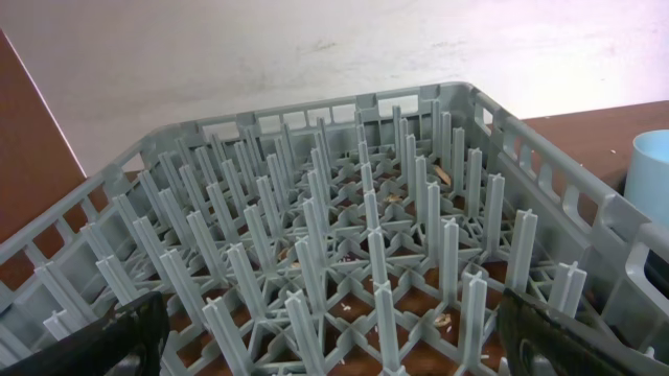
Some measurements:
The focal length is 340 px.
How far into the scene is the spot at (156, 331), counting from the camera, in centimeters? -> I'd say 8.9 cm.
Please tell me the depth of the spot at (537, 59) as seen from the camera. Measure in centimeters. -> Depth: 54.2 cm.
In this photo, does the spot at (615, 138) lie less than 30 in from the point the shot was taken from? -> Yep.
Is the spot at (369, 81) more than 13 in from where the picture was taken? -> Yep.
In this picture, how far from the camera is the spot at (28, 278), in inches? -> Somewhere near 11.9 in.
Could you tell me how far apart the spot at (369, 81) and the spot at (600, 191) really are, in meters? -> It's about 0.405 m.
